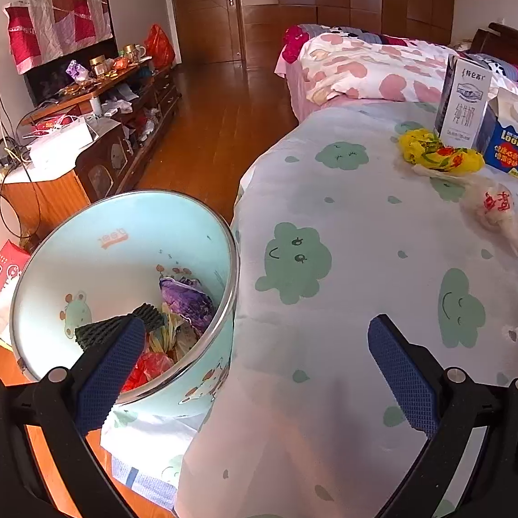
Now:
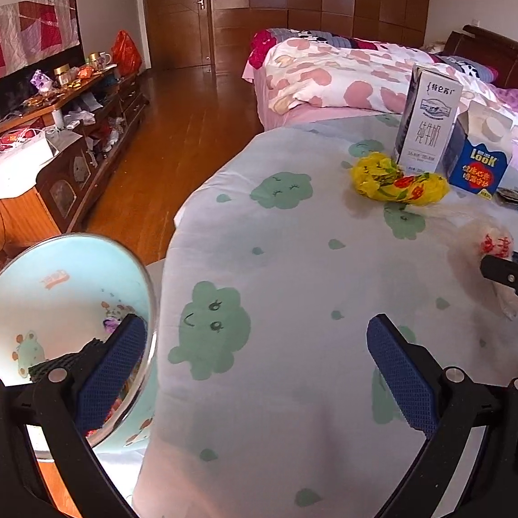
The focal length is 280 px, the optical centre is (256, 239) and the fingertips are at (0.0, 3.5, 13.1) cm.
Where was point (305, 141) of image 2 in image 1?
[356, 119]
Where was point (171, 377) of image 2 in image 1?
[259, 304]
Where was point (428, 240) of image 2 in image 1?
[468, 204]
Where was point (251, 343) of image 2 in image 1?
[334, 273]
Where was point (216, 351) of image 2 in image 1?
[302, 279]
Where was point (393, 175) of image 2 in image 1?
[436, 145]
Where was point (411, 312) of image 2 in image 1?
[462, 257]
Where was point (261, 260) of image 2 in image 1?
[333, 207]
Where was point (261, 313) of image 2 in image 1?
[339, 248]
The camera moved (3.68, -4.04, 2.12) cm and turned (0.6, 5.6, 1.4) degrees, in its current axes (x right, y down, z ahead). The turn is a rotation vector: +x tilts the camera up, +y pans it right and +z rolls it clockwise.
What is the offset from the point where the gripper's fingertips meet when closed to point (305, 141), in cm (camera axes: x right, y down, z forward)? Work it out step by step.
Match in image 1: (356, 119)
Lens distortion: too large to triangulate
Estimated depth ≈ 32.3 cm
Right of the camera ≈ 6.0 cm
Down from the camera ≈ -12.0 cm
From the fingertips = (right, down, depth) - fingertips = (6.0, -12.0, 32.3) - (0.0, 3.5, 13.1) = (6.0, -15.5, 19.2) cm
If I closed now, would that point be between the fingertips? no
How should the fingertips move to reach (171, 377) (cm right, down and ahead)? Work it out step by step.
Match in image 1: (259, 304)
Lens distortion: too large to triangulate
Estimated depth ≈ 14.5 cm
Right of the camera ≈ -5.0 cm
Down from the camera ≈ 8.1 cm
From the fingertips = (right, down, depth) - fingertips = (-5.0, 8.1, 14.5) - (0.0, 3.5, 13.1) = (-5.0, 4.6, 1.4) cm
If I closed now, would that point be between the fingertips? no
